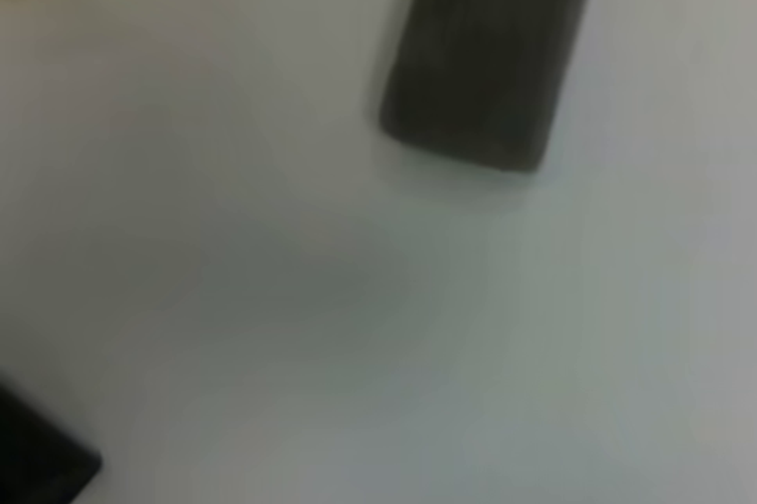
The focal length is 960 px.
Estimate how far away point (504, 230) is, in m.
0.33
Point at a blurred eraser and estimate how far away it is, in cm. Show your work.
Pixel: (487, 58)
Opposite edges: (406, 30), (564, 73)
Size in pixels = √((564 - 406)² + (73 - 30)²) = 164 px
True size ≈ 5.3 cm
Distance = focal length · true size / size in pixels = 960 · 5.3 / 164 = 31.0 cm
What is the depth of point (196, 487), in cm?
33.8
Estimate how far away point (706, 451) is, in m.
0.33
